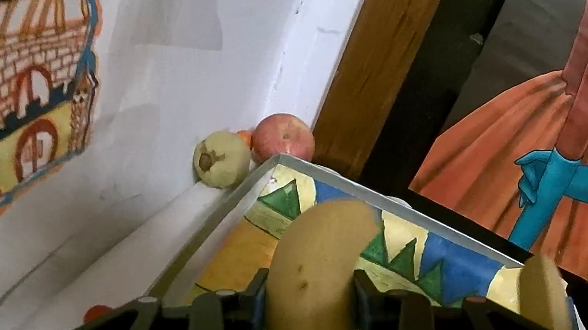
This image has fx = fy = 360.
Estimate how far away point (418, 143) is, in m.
0.634
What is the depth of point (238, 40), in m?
0.291
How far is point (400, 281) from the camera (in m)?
0.311
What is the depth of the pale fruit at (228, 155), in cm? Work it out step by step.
True span ≈ 5.3 cm
Edges: (198, 176), (246, 144)
Apparent span = √((246 - 198)² + (176 - 144)²) = 58 px
Distance = focal length · true span / apparent span = 360 · 5.3 / 58 = 32.9 cm
